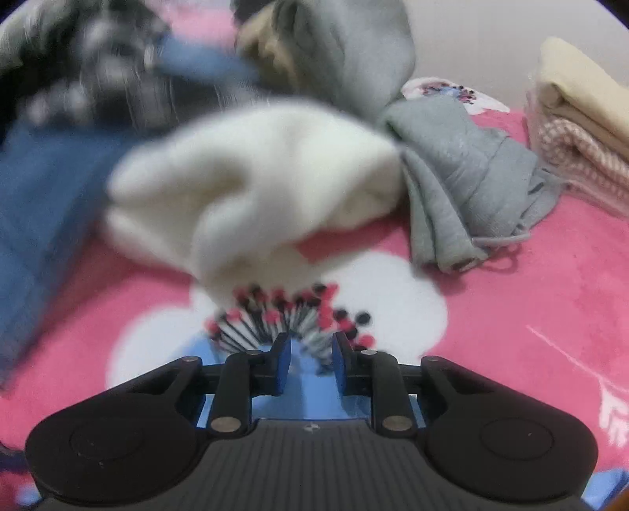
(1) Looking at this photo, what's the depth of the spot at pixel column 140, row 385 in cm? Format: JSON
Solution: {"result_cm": 7}
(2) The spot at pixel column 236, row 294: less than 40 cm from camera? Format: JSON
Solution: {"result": true}
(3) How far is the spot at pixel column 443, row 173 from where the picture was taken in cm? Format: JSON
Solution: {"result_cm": 15}
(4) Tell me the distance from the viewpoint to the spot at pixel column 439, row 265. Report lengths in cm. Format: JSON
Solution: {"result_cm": 17}
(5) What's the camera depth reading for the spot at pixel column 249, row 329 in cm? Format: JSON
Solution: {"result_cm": 17}
